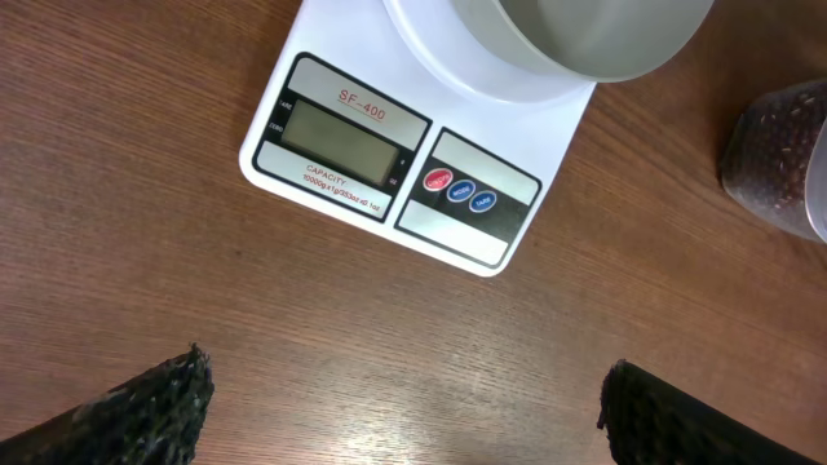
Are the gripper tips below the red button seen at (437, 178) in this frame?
Yes
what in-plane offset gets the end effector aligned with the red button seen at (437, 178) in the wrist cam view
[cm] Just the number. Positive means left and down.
[-1.2, -0.3]
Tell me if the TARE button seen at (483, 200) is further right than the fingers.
Yes
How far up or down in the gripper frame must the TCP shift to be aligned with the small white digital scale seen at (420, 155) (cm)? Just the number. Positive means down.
-1.5
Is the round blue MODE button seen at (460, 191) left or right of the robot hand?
right
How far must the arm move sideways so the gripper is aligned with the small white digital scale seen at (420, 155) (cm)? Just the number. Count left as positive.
-0.4
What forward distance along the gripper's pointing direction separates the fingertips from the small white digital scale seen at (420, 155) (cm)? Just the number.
13.2
